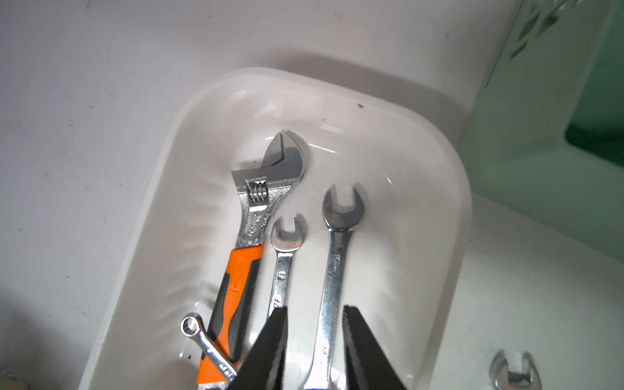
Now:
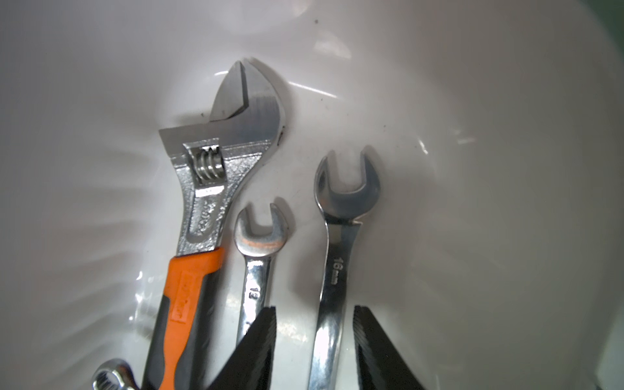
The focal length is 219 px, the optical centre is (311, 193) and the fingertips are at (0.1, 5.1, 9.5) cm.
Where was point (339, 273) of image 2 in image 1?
[337, 264]
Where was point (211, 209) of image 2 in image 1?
[258, 219]
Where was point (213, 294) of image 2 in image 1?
[256, 274]
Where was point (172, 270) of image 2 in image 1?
[232, 257]
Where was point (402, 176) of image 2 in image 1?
[379, 201]
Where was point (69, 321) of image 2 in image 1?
[167, 286]
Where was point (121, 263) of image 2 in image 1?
[199, 253]
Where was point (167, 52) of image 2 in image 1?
[240, 129]
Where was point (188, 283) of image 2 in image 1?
[241, 265]
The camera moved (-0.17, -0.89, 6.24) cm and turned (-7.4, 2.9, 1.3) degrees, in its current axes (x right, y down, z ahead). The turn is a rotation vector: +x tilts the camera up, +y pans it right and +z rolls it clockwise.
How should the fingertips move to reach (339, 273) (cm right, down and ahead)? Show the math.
In image 1: (337, 264)
Lens distortion: small
With the camera's turn undone = (337, 264) rotated by (7.4, -2.9, -1.3) degrees = (326, 233)
Parallax in y = 233 - 273 = -40 px
Pixels from centre = 233 - 193 = 40 px
Depth = (focal length × move down - pixels from centre × move ahead) / parallax = (219 × (-0.89) - 40 × 6.24) / (-40) = (-194.91 - 249.6) / (-40) = -444.51 / (-40) = 11.1 cm
Right of the camera ≈ 1.4 cm
Down from the camera ≈ 3.8 cm
From the fingertips = (right, down, depth) - fingertips = (1.4, 3.8, 11.1) - (0.1, 5.1, 9.5) = (1.3, -1.3, 1.6) cm
If I closed now, would that point be between the fingertips? no
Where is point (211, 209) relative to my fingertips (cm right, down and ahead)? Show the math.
In image 1: (258, 219)
Lens distortion: small
With the camera's turn undone = (258, 219) rotated by (7.4, -2.9, -1.3) degrees = (247, 192)
Parallax in x = 247 - 211 = 36 px
Pixels from centre = 247 - 311 = -64 px
Depth = (focal length × move right - pixels from centre × move ahead) / parallax = (219 × (-0.17) - (-64) × 6.24) / 36 = (-37.23 - (-399.36)) / 36 = 362.13 / 36 = 10.1 cm
Right of the camera = (x - centre x) × depth / focal length = (211 - 311) × 10.1 / 219 = -4.6 cm
Down from the camera = (y - centre y) × depth / focal length = (209 - 193) × 10.1 / 219 = 0.7 cm
From the fingertips = (right, down, depth) - fingertips = (-4.6, 0.7, 10.1) - (0.1, 5.1, 9.5) = (-4.7, -4.4, 0.6) cm
If I closed now, would that point be between the fingertips? no
